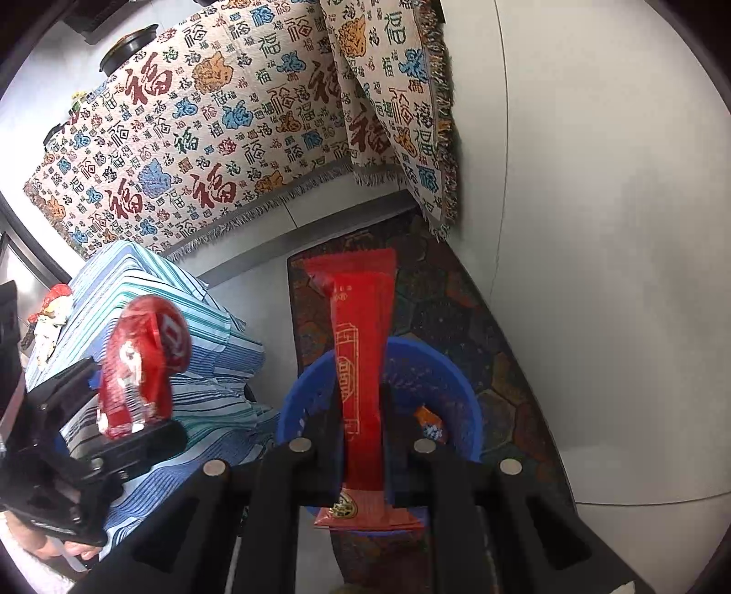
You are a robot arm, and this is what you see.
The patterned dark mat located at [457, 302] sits 64.5 cm from the camera.
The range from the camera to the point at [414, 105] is 32.8 cm.
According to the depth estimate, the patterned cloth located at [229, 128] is 49.1 cm from the camera.
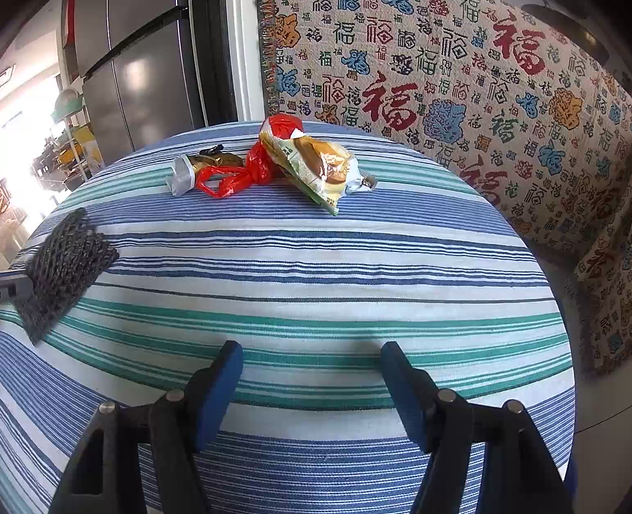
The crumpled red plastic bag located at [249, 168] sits 21.2 cm from the camera.
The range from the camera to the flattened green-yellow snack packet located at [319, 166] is 16.9 cm.
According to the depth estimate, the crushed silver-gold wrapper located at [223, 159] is 22.3 cm from the camera.
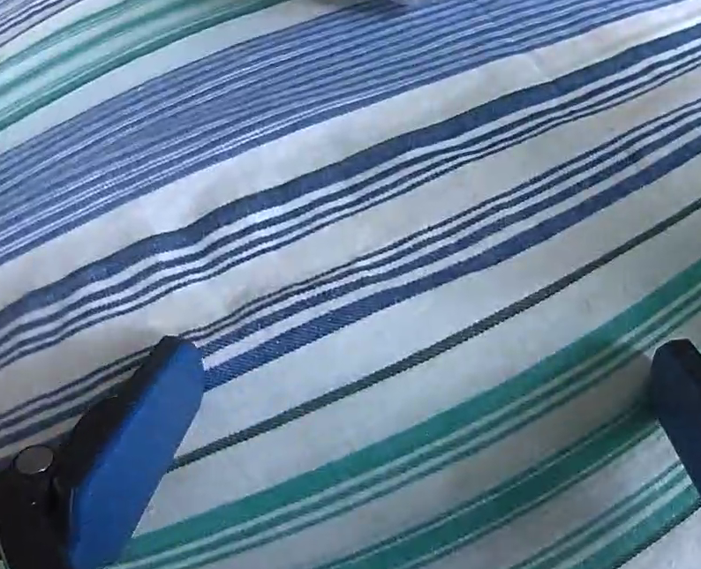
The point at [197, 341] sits 12.3 cm from the camera.
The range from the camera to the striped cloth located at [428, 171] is 13.6 cm.
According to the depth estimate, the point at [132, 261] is 13.4 cm from the camera.
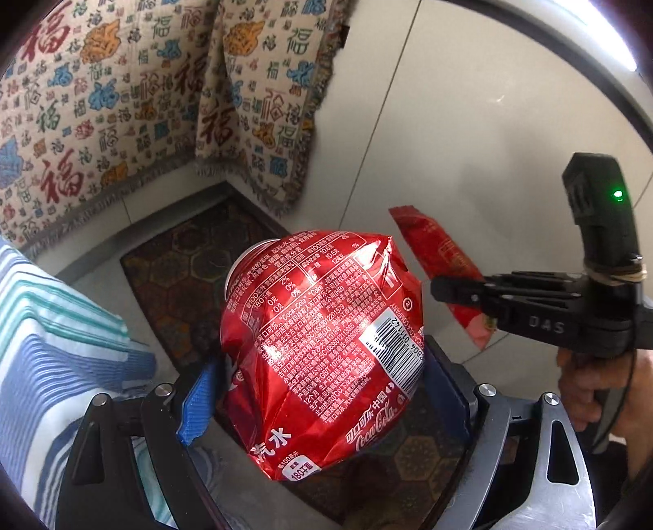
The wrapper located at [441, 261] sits 16.9 cm from the camera.
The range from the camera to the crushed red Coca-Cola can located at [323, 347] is 8.1 cm.
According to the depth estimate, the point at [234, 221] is 79.9 cm from the camera.
